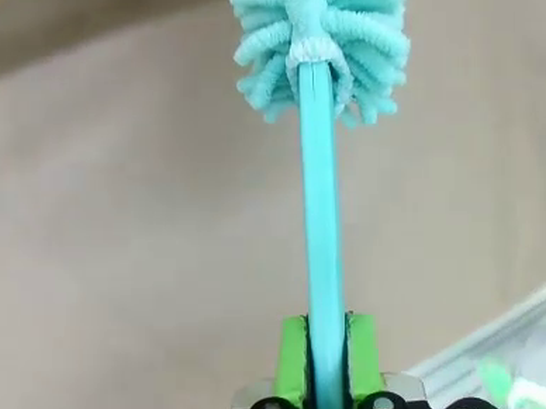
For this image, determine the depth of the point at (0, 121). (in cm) 42.6
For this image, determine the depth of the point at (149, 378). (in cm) 43.1
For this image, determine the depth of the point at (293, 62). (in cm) 14.8
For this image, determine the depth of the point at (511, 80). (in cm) 55.5
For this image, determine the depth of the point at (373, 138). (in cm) 50.5
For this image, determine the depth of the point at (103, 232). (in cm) 43.8
